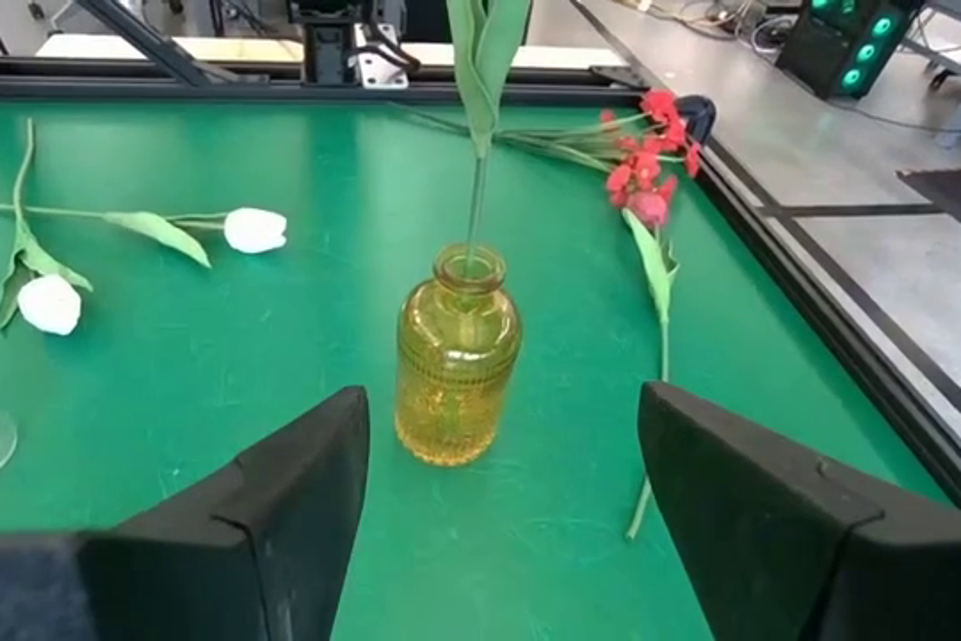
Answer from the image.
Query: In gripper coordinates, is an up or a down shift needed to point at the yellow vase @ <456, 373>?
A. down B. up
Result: A.
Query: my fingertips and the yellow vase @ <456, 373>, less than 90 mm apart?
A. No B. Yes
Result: A.
